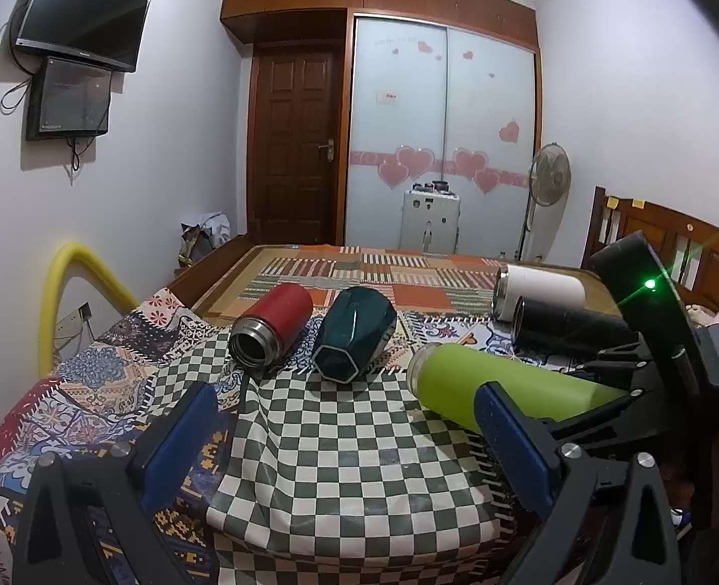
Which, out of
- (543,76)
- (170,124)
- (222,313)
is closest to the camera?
(222,313)

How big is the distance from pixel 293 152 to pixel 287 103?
1.593 ft

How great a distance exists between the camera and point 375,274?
115.1 centimetres

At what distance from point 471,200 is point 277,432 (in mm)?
2298

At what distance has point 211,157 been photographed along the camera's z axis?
203.0cm

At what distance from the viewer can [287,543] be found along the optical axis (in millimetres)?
134

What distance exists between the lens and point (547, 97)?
5.674ft

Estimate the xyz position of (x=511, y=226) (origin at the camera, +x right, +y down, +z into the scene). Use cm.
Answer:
(121.7, -52.7, 223.0)

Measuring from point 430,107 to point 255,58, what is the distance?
5.682 feet

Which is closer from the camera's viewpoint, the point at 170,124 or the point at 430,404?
the point at 430,404

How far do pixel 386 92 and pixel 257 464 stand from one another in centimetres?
231.9

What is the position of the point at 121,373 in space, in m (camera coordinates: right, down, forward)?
(-0.340, 0.116, 0.336)

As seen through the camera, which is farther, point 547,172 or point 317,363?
point 547,172

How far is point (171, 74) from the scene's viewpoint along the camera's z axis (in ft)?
3.991

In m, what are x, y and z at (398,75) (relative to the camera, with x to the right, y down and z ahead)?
(0.298, -1.563, 1.824)

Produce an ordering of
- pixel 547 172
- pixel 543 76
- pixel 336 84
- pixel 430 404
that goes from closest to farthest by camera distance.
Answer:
pixel 430 404 < pixel 547 172 < pixel 543 76 < pixel 336 84

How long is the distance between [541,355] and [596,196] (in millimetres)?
1679

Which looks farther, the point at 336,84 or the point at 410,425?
the point at 336,84

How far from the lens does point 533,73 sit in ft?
5.675

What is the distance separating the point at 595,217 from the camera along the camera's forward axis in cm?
139.2

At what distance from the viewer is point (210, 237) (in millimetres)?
1742

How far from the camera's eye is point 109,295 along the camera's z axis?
1.044 meters
